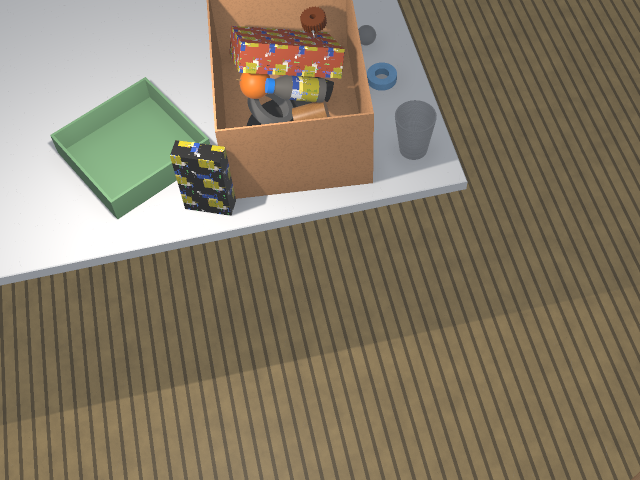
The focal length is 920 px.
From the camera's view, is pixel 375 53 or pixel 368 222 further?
pixel 368 222

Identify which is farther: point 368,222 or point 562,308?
point 368,222

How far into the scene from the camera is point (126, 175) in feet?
6.392

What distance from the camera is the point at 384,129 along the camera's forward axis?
1991mm

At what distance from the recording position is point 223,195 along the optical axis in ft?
5.991

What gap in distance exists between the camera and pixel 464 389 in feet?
7.712

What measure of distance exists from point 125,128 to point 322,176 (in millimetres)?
469

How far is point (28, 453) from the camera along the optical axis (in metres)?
2.305

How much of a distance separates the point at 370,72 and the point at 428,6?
1.156 m

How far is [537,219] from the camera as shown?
103.26 inches

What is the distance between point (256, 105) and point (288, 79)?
13.6 cm

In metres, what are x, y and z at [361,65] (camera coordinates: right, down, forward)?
(0.082, -0.346, 1.826)

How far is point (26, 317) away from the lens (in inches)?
99.11

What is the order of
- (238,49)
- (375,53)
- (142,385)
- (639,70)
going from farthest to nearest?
(639,70) > (142,385) > (375,53) > (238,49)

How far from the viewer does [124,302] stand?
2530mm

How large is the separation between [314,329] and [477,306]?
44.3 cm

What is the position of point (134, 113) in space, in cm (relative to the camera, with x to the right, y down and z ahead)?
(-41.1, -28.0, 204.1)
